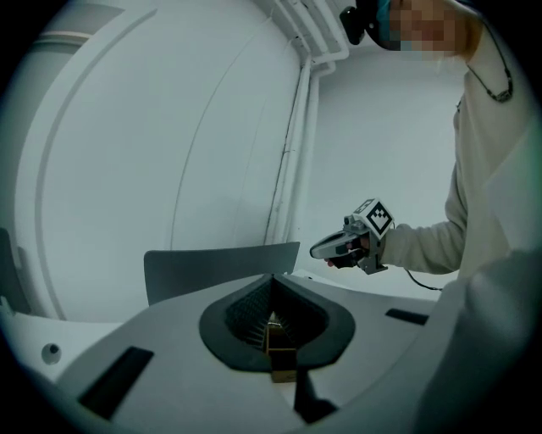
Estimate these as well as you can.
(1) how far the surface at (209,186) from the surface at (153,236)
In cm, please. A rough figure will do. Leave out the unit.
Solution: 27
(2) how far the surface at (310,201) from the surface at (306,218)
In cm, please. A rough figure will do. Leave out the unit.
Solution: 14
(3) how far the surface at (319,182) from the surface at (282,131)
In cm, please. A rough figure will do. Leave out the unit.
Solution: 50
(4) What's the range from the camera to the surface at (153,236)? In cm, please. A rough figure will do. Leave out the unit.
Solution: 33
